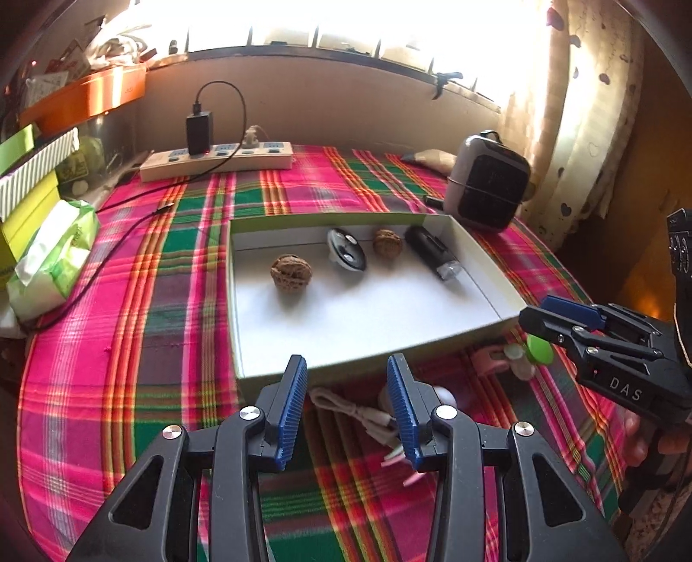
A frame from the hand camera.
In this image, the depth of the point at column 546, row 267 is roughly 34.2 cm.
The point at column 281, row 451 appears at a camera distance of 6.8 cm.
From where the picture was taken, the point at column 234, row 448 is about 6.1 cm away.
